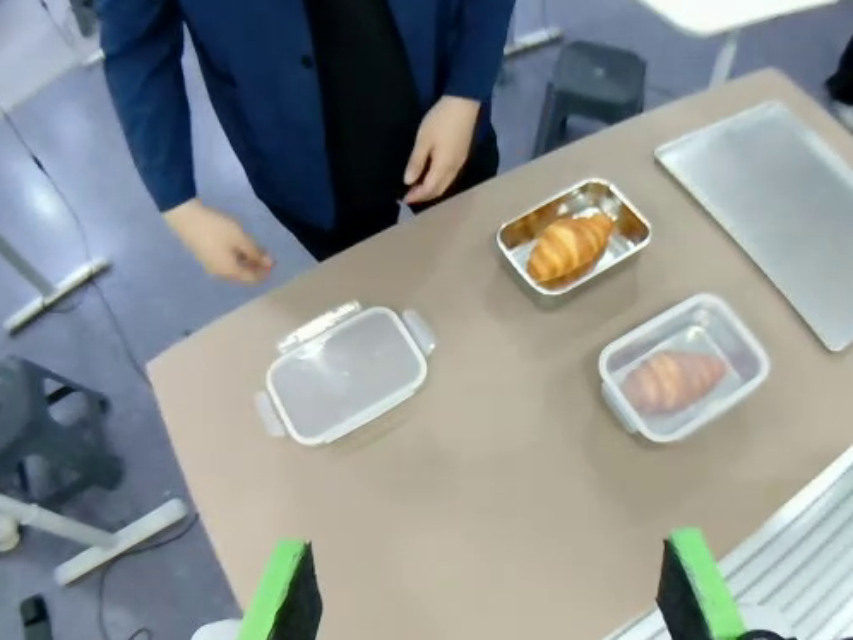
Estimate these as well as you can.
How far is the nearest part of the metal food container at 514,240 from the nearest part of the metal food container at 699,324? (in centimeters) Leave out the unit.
8.3
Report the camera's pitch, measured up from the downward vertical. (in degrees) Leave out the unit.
29
